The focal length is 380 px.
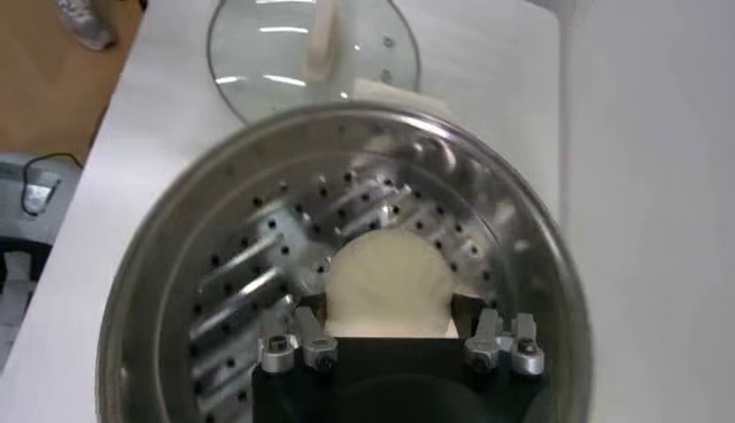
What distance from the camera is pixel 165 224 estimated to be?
0.727ft

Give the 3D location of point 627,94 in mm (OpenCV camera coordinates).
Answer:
(326, -150, 474)

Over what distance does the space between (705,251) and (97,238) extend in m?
0.624

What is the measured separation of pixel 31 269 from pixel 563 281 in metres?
0.999

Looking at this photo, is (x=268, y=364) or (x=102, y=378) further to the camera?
(x=102, y=378)

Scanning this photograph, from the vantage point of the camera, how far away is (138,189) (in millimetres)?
423

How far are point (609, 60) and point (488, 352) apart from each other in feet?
1.777

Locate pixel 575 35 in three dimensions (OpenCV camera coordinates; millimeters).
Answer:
(330, -287, 602)

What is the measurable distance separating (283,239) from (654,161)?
0.412 metres

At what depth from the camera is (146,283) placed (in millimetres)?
223

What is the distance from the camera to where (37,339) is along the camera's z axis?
14.57 inches

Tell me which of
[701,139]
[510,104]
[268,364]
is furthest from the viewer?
[510,104]

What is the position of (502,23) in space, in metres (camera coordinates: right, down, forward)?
(0.208, -0.301, 0.594)

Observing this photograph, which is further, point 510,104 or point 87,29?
point 87,29

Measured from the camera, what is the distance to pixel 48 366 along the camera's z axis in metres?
0.366

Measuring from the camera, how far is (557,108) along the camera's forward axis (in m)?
0.575

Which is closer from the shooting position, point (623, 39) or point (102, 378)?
point (102, 378)

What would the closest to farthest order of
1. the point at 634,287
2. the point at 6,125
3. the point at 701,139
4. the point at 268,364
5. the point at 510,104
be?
the point at 268,364 < the point at 701,139 < the point at 634,287 < the point at 510,104 < the point at 6,125

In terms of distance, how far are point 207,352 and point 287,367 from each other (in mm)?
158

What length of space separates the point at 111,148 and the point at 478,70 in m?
0.497

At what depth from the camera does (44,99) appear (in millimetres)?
1162

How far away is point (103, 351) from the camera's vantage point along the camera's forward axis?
0.639 feet

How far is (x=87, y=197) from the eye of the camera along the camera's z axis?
0.412 m
